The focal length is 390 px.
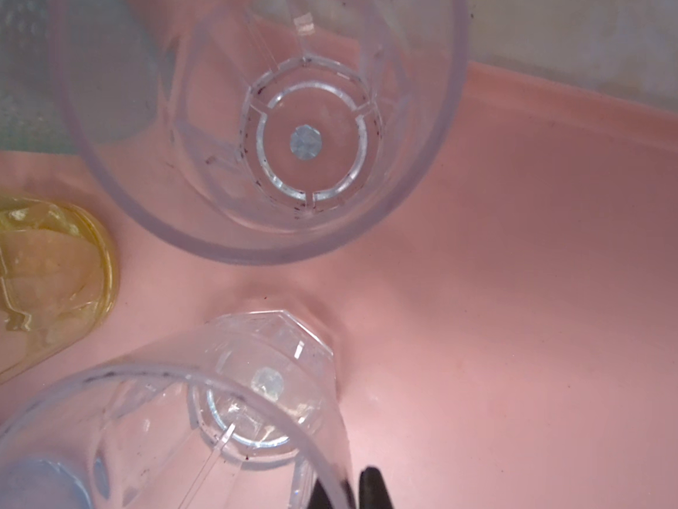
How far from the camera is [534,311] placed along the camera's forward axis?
0.541ft

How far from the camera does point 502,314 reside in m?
0.166

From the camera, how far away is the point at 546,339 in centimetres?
16.5

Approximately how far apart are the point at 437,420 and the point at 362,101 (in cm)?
13.2

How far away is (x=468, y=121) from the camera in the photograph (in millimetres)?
163

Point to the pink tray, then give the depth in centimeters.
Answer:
(594,296), 16.3 centimeters

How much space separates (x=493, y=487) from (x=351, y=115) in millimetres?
163

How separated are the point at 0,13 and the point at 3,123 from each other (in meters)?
0.030

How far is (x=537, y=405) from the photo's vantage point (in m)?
0.167

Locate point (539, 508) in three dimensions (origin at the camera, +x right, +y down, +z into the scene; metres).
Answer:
(0.089, 0.105, 0.169)

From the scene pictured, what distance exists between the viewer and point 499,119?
0.162 meters

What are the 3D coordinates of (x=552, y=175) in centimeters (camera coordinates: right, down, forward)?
(8.9, -3.0, 16.2)

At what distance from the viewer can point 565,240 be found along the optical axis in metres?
0.163

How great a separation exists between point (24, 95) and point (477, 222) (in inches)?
6.11

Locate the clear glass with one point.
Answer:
(167, 480)

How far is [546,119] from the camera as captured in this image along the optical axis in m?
0.161
